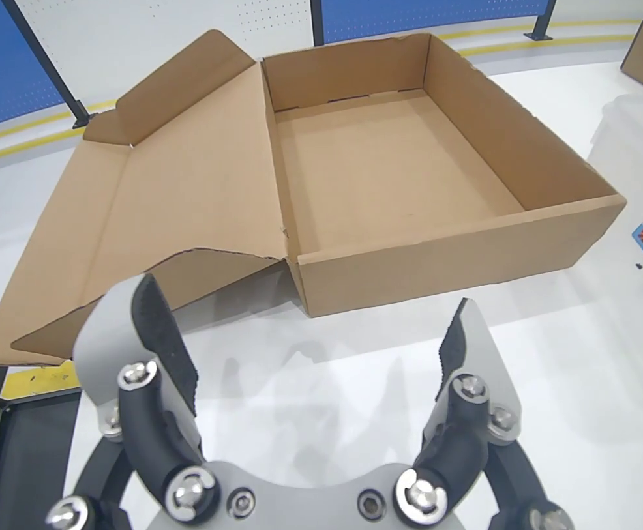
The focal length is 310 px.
The camera's distance to the surface at (93, 216) is greater than its distance to the surface at (439, 309) by 3 inches.
Between the surface at (310, 159) and the surface at (537, 268), the one more in the foreground is the surface at (537, 268).
Seen from the camera, of the surface at (190, 276) and the surface at (420, 156) the further one is the surface at (420, 156).
In camera coordinates, the surface at (58, 107) has a depth of 64 inches.
